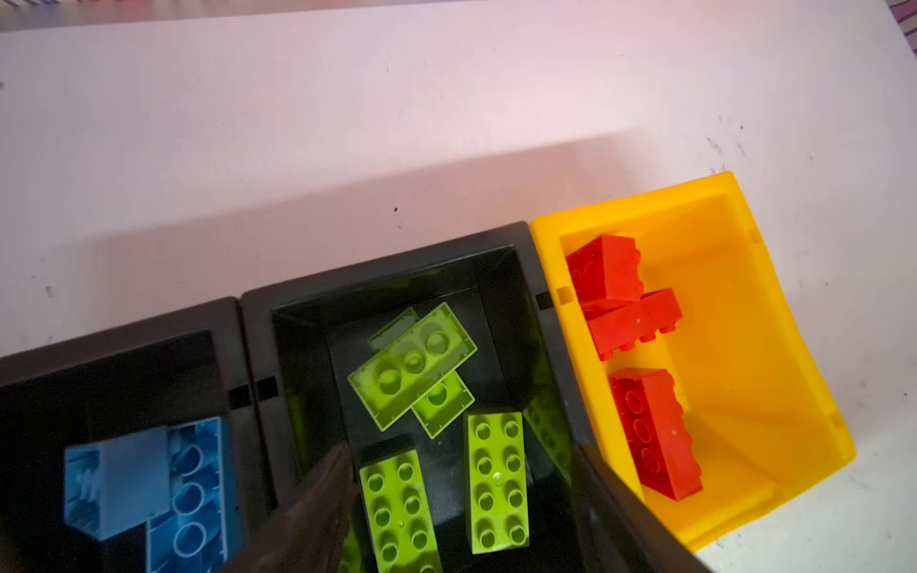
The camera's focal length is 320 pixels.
wrist cam says up or down from the tool axis for the lime green lego at (399, 518)? -> down
left/right + up/down from the tool axis to the black container at (84, 375)
Report lengths in inches. Positive means right and down. -> [-5.4, -0.3]
How far ahead along the tool axis is the black container at (84, 375) from the TCP, in inches? -> 1.2
How far should the hand move laterally to line up with the yellow container at (765, 424), in inches? Positive means right. -> +6.7
Compute the depth of the lime green brick at (406, 368) in camera coordinates. Report lengths in inches. -> 6.8
Does the lime green lego at (399, 518) sit on the left-hand side of the gripper in this picture? Answer yes or no. -> Yes.
Forward gap along the gripper's pointing direction between gripper tips and the lime green lego at (399, 518), in inches? -> 1.6
How far in the gripper's pointing direction does the yellow container at (765, 424) lie beyond the fingertips, in inches? -> 2.4
